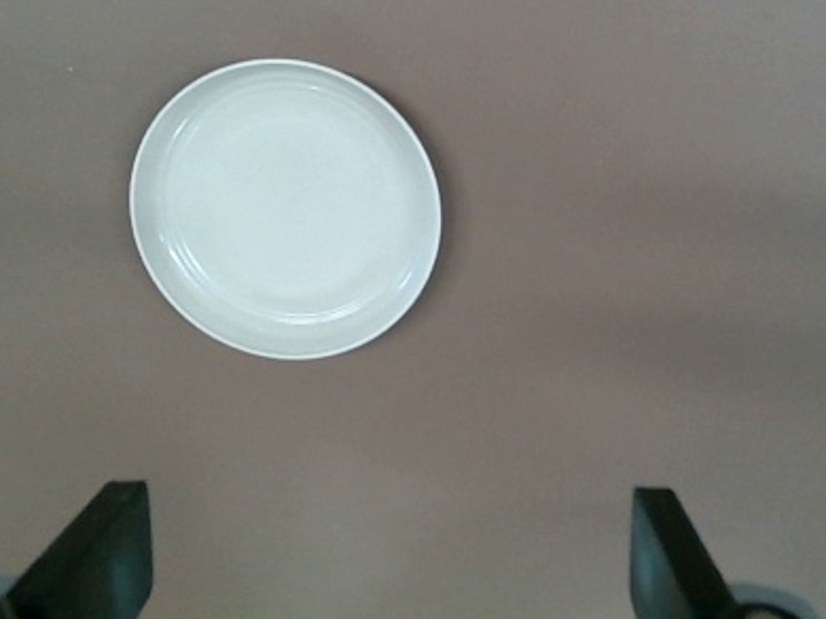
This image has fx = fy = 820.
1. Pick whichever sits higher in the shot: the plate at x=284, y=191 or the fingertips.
the plate at x=284, y=191
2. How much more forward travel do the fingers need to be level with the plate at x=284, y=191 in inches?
14.9 in
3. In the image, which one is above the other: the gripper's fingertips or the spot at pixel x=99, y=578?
the gripper's fingertips
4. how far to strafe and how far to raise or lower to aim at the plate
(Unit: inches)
left 3.7 in, up 1.0 in
